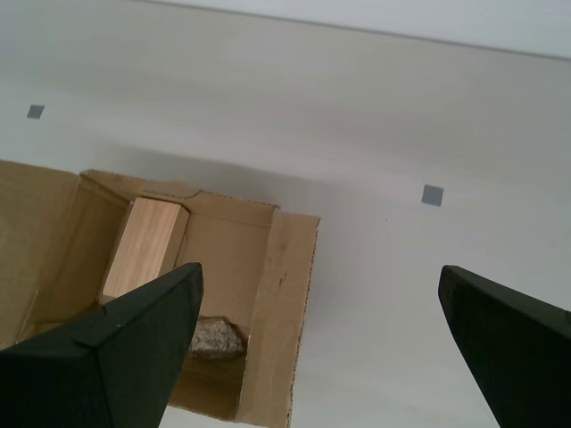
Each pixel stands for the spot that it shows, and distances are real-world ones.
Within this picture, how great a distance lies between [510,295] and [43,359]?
3.67 inches

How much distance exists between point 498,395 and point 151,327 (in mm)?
81

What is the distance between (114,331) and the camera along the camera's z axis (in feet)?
0.207

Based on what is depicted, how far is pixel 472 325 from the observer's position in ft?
0.296

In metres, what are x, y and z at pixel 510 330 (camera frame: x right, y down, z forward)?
(0.048, 0.025, 0.077)

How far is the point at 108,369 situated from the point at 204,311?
0.373 meters

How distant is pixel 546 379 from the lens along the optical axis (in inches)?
2.68

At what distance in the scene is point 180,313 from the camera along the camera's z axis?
0.089 meters

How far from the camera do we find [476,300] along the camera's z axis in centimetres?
8.8

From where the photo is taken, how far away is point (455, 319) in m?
0.098

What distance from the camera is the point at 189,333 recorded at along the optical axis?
96 mm

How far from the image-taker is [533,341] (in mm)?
71

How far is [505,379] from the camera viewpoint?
7.9 centimetres

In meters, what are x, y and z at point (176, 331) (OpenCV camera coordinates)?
(-0.029, 0.029, 0.087)

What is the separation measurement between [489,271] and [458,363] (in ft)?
0.366

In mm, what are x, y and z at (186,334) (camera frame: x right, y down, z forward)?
(-29, 32, 94)

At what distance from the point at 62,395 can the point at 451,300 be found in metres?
0.093
